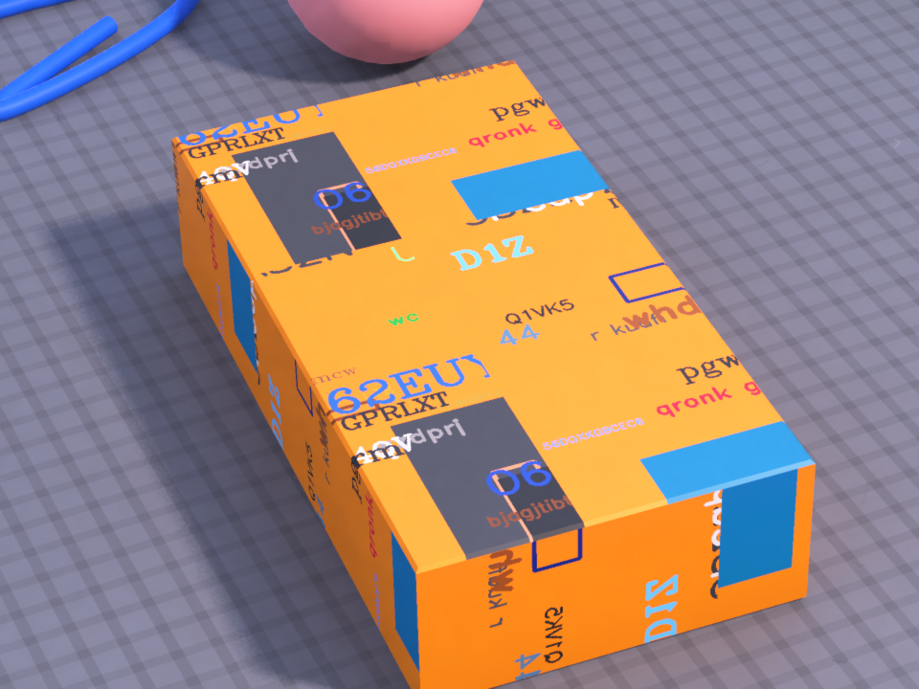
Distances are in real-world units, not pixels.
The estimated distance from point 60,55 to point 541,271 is nineteen centimetres.
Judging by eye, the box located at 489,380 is sixty-five centimetres from the camera.
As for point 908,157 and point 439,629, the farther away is point 908,157.
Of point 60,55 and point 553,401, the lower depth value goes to point 553,401.
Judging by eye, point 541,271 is sixty-eight centimetres from the camera.
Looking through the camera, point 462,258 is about sixty-eight centimetres away.
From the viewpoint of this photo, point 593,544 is sixty-one centimetres away.
